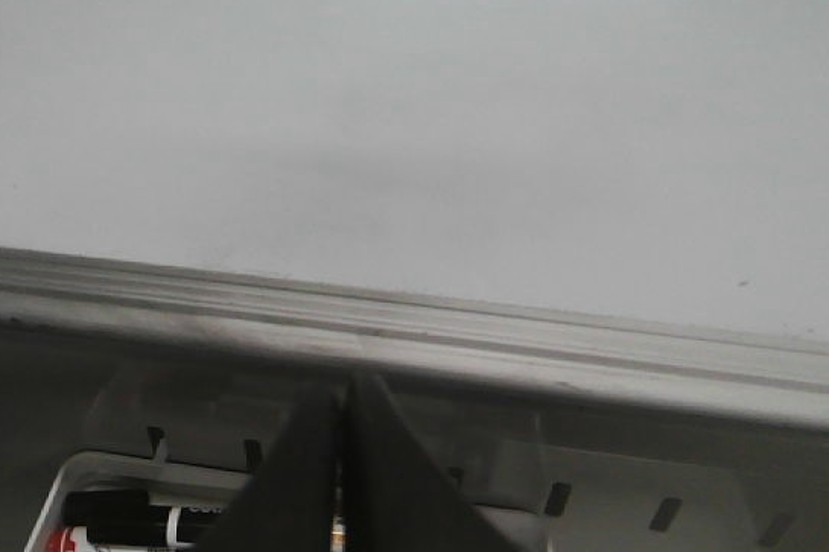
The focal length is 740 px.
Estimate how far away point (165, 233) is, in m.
0.205
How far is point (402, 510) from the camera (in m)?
0.077
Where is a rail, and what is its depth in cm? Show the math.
Location: (463, 326)
Opposite edges: (338, 359), (348, 289)
Apparent size = √((348 − 338)² + (359 − 289)²) = 71 px
True size ≈ 1.9 cm
Distance = focal length × true size / apparent size = 740 × 1.9 / 71 = 19.8 cm
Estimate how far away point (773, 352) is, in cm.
18.2
